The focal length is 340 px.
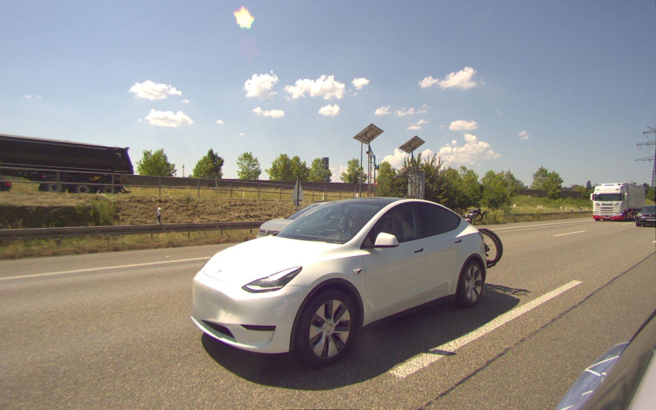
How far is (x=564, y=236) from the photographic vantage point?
16.0 m

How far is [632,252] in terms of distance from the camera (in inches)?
421

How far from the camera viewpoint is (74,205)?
1267 cm

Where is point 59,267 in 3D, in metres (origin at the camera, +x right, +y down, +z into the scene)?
(-6.20, 1.50, 7.98)

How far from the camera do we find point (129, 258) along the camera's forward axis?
9.15 m

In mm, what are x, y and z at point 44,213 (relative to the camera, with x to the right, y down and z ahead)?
(-10069, 436, 12233)

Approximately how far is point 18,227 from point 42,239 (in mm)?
2447

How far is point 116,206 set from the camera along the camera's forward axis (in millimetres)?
14449

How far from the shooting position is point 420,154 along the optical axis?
31.6 m

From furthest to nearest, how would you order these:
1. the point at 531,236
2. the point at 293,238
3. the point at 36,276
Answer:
the point at 531,236
the point at 36,276
the point at 293,238

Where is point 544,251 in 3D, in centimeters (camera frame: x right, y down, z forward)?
(703, 154, 1078)

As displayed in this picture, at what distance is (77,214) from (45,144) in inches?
363

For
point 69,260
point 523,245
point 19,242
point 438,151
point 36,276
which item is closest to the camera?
point 36,276

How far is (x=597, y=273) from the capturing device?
7447 millimetres

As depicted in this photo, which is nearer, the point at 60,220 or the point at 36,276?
the point at 36,276

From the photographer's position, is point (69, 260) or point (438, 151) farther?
point (438, 151)

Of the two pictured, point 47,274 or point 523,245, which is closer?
point 47,274

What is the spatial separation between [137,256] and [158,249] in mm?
1387

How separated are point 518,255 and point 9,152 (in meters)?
24.0

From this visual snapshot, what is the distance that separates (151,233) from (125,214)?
5.18 feet

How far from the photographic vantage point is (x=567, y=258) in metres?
9.54

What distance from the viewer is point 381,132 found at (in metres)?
23.7

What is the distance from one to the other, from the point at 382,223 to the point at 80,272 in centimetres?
707
